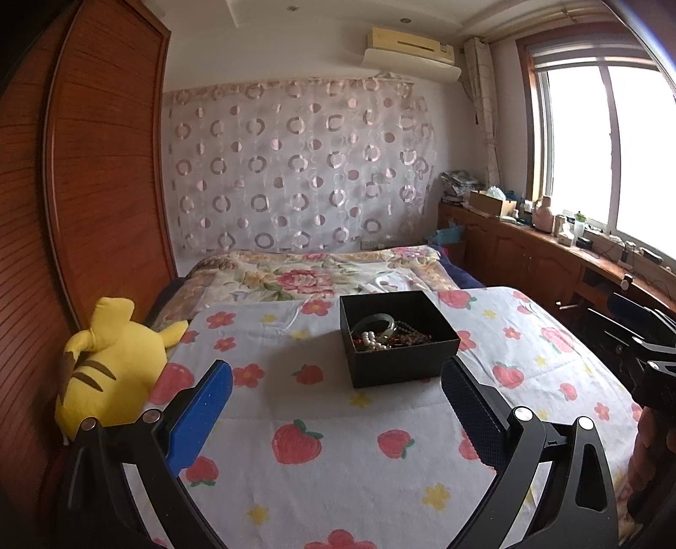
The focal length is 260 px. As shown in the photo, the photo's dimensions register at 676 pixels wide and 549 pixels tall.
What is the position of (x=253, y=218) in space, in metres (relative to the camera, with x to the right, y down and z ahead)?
(-0.697, -0.570, 2.022)

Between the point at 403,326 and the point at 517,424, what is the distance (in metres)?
0.34

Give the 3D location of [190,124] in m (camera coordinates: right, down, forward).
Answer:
(-1.203, -1.333, 1.562)

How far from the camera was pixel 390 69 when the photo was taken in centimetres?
159.4

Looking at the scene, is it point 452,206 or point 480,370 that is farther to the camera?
point 452,206

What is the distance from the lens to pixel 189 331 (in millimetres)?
382

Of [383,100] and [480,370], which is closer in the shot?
[480,370]

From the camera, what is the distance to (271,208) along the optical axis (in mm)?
2018

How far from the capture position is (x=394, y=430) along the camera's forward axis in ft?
0.76

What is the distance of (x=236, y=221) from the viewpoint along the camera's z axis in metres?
2.00

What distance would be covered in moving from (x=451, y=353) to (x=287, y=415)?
199 mm

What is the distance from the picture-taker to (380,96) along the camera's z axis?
1.72 m

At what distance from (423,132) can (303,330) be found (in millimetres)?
2221

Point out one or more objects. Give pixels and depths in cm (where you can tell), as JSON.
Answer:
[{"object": "yellow plush", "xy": [112, 367]}, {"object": "black box", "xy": [397, 338], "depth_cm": 34.1}]

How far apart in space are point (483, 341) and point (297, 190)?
1938mm

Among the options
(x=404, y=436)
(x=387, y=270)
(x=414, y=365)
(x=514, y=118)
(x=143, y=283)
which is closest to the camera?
(x=404, y=436)

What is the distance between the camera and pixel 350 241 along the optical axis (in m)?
2.26

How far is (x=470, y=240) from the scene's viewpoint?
1.84 m
